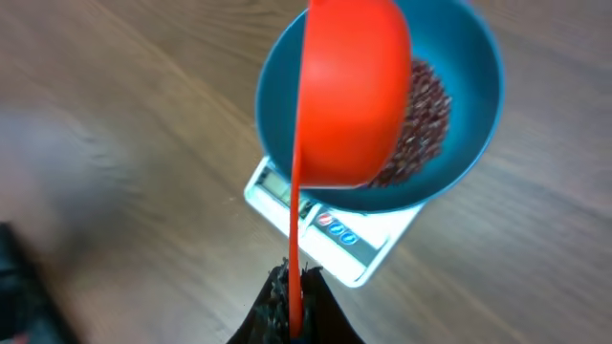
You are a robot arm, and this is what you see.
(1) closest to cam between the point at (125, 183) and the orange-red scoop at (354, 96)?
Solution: the orange-red scoop at (354, 96)
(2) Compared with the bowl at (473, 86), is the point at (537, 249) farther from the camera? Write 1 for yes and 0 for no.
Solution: 1
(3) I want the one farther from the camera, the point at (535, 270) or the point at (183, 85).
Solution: the point at (183, 85)
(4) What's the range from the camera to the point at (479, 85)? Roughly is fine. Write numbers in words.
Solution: twenty-one centimetres
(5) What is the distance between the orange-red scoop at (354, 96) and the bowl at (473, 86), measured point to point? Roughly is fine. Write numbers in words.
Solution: seventeen centimetres
